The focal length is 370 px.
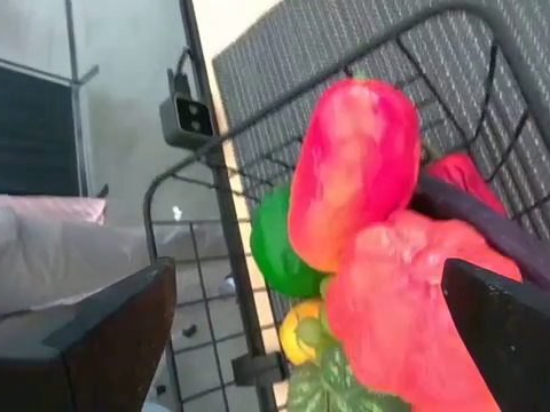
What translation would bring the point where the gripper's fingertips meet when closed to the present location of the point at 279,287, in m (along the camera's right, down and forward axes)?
(-0.009, 0.039, 0.154)

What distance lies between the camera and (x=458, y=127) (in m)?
0.248

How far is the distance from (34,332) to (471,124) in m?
0.263

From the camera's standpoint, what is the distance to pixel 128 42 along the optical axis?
2.081m

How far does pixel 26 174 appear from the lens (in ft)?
6.641

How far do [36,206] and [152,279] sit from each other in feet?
7.377

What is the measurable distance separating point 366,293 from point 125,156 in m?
2.095

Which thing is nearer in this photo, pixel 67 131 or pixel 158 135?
pixel 158 135

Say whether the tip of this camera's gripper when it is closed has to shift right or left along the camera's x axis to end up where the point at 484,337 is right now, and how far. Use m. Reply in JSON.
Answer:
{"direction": "right", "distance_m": 0.038}

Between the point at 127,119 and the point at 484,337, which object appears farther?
the point at 127,119

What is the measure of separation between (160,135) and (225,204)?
159.0 cm

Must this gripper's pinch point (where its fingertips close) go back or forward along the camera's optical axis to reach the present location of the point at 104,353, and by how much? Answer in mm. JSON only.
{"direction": "back", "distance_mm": 40}

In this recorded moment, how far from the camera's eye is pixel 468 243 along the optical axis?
0.144m

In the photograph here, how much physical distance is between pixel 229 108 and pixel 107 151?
2.010 meters

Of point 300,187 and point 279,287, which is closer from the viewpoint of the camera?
point 300,187

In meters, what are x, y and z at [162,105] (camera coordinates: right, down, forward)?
(-0.110, -0.098, 0.365)

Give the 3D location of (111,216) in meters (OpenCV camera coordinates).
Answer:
(-0.909, 0.061, 2.073)

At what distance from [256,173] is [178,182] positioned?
142.9 cm

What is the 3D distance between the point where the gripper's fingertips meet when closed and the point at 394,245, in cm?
5.3

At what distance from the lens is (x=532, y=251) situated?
141 millimetres

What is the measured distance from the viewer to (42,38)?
101.42 inches

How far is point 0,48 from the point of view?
231.4cm

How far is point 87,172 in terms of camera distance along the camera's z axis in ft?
7.471

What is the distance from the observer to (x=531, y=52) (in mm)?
227

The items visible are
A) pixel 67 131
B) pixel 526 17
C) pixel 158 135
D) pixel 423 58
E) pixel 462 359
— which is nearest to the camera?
pixel 462 359

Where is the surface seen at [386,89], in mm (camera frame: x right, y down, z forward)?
(49, -51, 163)

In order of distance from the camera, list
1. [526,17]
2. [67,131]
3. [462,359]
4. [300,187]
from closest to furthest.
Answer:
[462,359] < [300,187] < [526,17] < [67,131]
